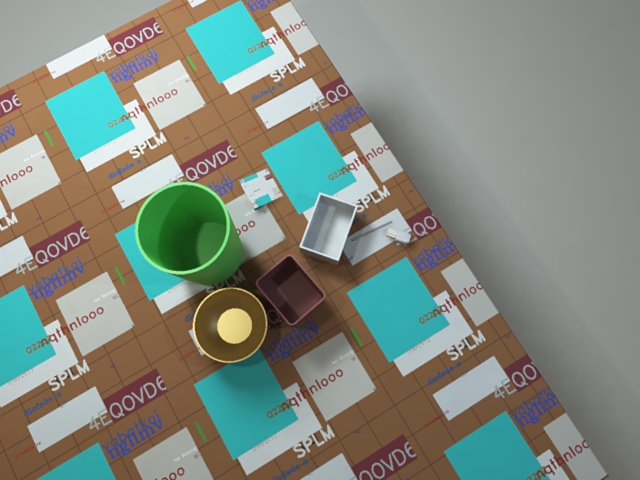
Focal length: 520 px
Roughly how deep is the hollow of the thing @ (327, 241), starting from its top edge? About 4.0 centimetres
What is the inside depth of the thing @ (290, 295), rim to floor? About 6.5 centimetres
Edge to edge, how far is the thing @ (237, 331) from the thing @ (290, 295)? About 1.1 centimetres
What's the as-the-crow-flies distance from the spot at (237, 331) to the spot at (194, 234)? About 16.5 centimetres
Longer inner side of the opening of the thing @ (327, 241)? About 8.3 centimetres
